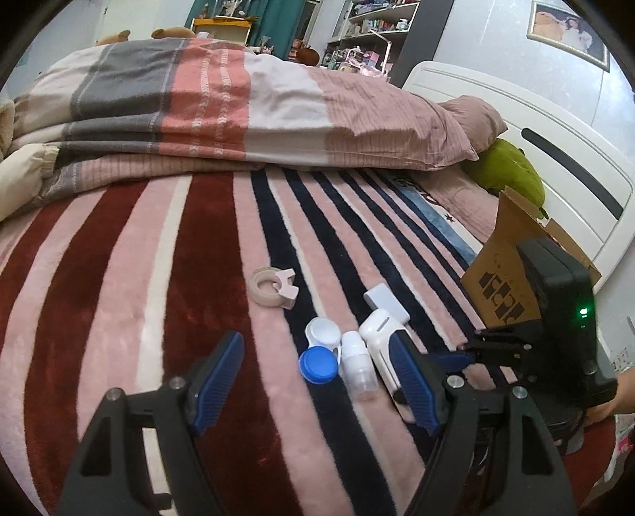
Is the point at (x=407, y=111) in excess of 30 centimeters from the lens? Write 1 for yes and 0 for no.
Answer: 1
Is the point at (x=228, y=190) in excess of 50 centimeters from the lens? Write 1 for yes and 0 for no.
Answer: 0
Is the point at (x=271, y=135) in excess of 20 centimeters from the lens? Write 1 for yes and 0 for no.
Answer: 1
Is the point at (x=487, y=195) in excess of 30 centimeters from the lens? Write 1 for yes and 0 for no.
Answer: 1
